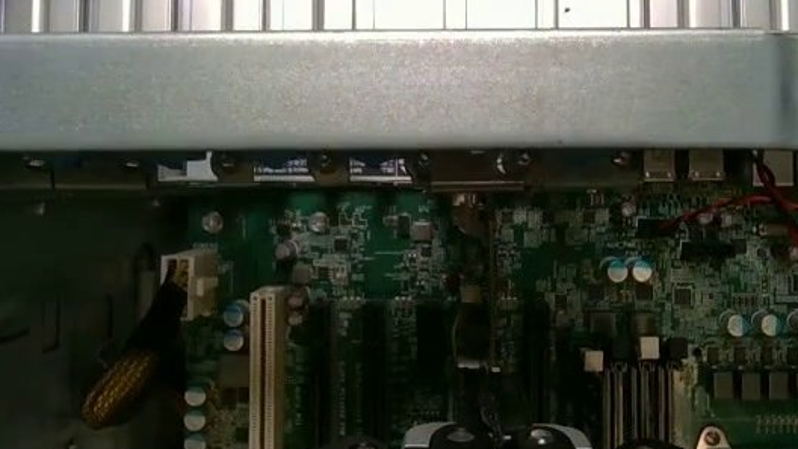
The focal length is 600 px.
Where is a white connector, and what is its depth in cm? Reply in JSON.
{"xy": [191, 269], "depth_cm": 20.9}
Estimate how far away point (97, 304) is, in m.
0.188
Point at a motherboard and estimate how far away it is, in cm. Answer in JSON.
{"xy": [355, 312], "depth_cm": 23.1}
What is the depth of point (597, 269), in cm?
23.1
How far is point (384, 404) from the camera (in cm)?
22.9
